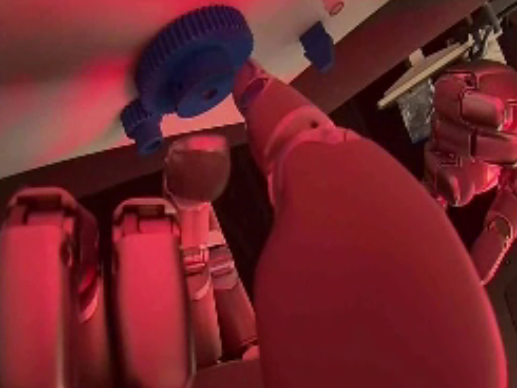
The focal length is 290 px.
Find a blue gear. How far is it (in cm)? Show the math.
Pixel: (190, 66)
Endpoints: (140, 101), (245, 26)
Apparent size = √((245 − 140)² + (101 − 26)²) = 129 px
True size ≈ 5.5 cm
Depth = focal length × true size / apparent size = 290 × 5.5 / 129 = 12.4 cm
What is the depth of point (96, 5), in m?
0.074
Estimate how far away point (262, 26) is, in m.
0.150
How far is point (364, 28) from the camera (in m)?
0.242
